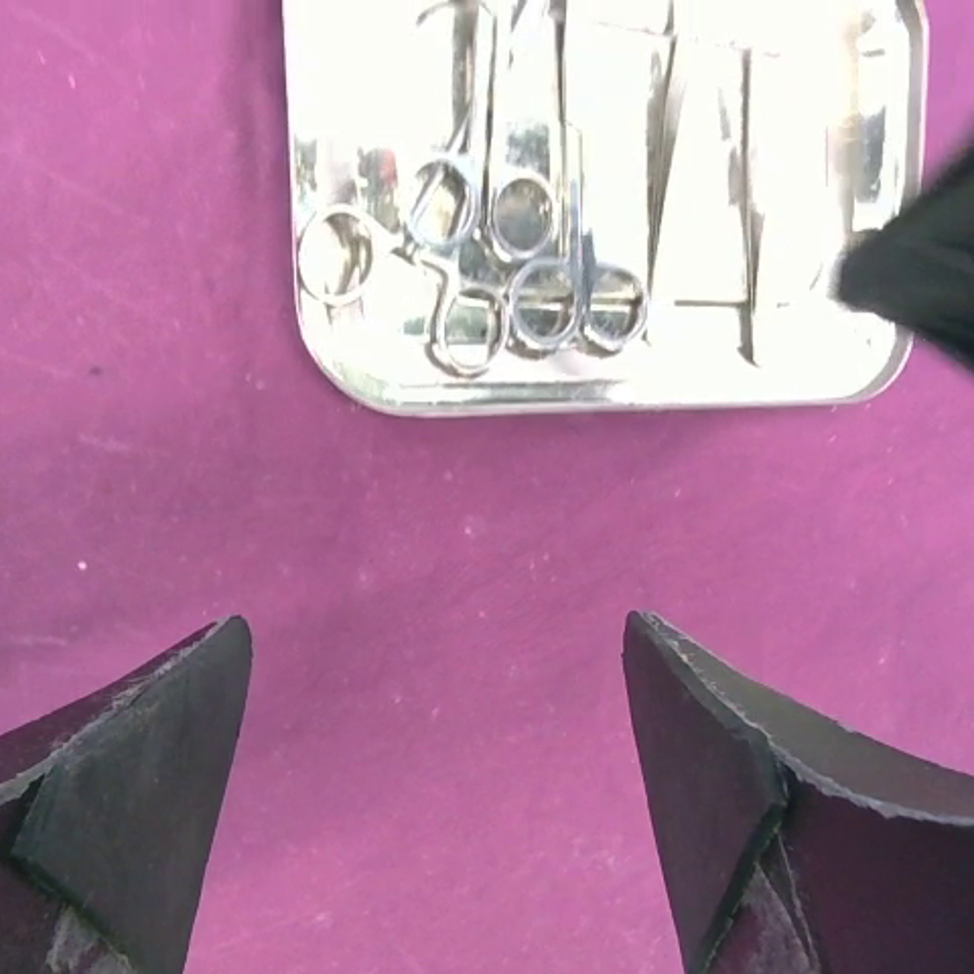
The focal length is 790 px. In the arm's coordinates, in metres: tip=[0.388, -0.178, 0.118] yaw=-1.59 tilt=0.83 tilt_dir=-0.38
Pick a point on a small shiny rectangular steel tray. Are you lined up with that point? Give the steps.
Small shiny rectangular steel tray: pixel (579, 203)
Where the gripper would land if lowered vertically: (331, 549)
Gap right in the image ≈ 0.082 m
Gap up in the image ≈ 0.113 m
Image right, in the arm's axes = (cos(yaw), sin(yaw)) = (cos(-1.59), sin(-1.59)) = (-0.019, -1.000)
Image up, in the arm's axes = (-sin(yaw), cos(yaw)) = (1.000, -0.019)
Move = gap right × image right + gap up × image up = 0.082 × (-0.019, -1.000) + 0.113 × (1.000, -0.019) = (0.111, -0.084) m
Goal = tip + move = (0.388, -0.178) + (0.111, -0.084) = (0.499, -0.262) m
Distance to move = √(0.111² + (-0.084)²) = 0.139 m
Lined up (within 0.02 m)? 0.139 ≥ 0.02, so no
